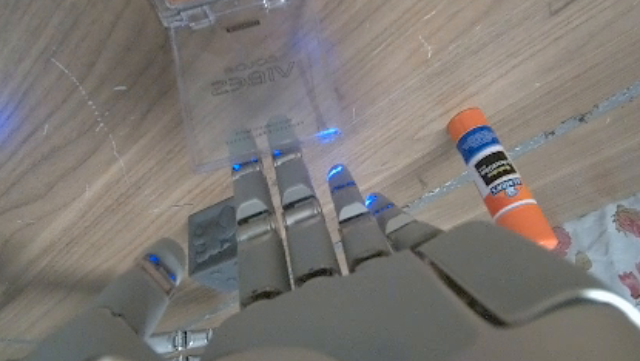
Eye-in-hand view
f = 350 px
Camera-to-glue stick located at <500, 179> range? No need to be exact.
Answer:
24 cm
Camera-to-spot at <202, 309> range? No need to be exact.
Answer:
49 cm
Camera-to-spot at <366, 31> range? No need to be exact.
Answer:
20 cm
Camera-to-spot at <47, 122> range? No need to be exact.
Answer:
20 cm
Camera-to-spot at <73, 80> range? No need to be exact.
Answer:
18 cm
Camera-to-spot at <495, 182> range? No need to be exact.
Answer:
24 cm
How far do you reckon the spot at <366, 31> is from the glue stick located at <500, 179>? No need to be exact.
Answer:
13 cm
